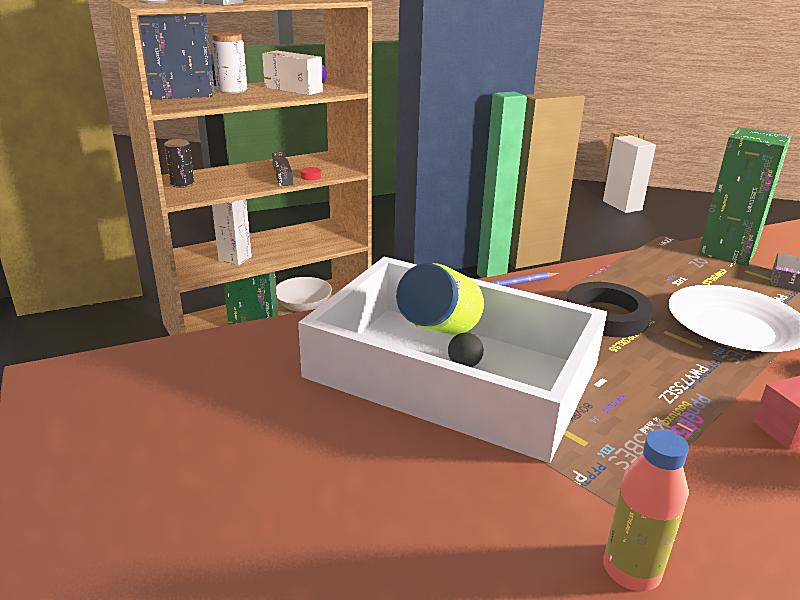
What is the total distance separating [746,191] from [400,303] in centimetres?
64.3

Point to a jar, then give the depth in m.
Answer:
[439,299], 0.716 m

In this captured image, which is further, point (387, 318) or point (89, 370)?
point (387, 318)

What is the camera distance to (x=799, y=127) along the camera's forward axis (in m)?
3.18

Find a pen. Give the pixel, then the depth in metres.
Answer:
[524, 279], 1.005 metres

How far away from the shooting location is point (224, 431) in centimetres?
69.9

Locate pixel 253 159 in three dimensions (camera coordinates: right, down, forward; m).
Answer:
(-0.642, -0.616, 2.925)

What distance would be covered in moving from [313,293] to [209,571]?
1.79m

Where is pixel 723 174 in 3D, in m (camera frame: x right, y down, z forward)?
(0.508, -0.197, 1.048)

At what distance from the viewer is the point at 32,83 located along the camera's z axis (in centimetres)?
190.1

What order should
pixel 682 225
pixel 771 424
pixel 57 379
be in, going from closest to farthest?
pixel 771 424
pixel 57 379
pixel 682 225

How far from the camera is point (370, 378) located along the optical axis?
73.4 cm

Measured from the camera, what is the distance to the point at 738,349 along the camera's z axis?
85.7cm

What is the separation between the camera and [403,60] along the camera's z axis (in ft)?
7.35

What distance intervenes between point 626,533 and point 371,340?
31.9 cm

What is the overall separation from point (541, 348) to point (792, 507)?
1.029ft

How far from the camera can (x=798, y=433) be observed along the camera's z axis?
2.248 ft

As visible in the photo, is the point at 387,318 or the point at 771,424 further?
the point at 387,318

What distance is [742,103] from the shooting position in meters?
3.19
